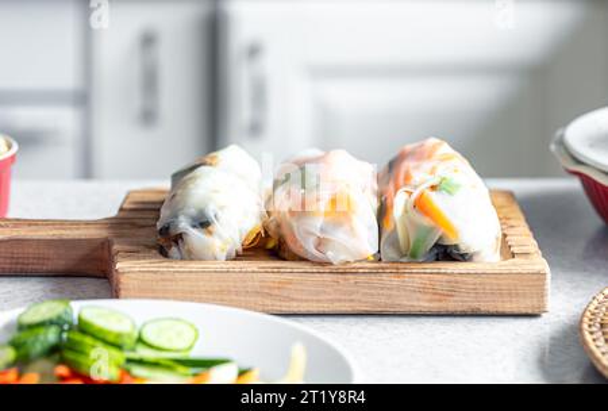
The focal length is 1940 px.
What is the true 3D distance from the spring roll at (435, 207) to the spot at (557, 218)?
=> Best guess: 183 millimeters.
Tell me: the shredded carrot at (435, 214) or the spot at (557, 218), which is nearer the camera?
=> The shredded carrot at (435, 214) is nearer the lens.
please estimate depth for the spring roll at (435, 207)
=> 870 millimeters or so.
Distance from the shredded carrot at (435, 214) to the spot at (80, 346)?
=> Estimated: 183 millimeters.
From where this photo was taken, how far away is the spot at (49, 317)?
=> Somewhere near 792 millimeters.
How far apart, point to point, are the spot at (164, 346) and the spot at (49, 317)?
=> They're about 49 millimeters apart.
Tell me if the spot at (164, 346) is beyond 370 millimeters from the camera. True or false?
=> true
